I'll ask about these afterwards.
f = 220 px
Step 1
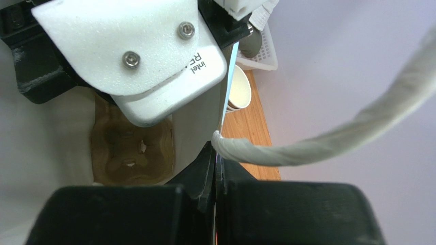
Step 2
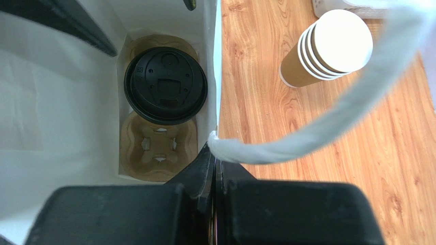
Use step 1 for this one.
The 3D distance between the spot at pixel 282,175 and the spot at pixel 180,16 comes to 71.6 cm.
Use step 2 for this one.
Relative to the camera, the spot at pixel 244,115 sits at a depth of 39.3 cm.
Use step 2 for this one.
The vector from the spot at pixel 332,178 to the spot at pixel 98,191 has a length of 45.5 cm.
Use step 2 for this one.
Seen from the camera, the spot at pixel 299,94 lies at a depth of 42.0 cm.
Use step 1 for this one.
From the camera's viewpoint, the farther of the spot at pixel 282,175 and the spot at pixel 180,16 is the spot at pixel 282,175.
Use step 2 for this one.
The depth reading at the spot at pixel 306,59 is 31.2 cm.
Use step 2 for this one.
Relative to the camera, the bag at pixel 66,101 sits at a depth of 20.3 cm.
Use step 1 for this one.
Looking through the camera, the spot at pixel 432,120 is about 46.1 cm away.
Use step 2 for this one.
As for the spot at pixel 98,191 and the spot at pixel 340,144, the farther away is the spot at pixel 340,144.
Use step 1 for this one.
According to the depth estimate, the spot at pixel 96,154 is 29.5 cm from the camera.
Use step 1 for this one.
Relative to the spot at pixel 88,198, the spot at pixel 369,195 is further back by 51.5 cm.
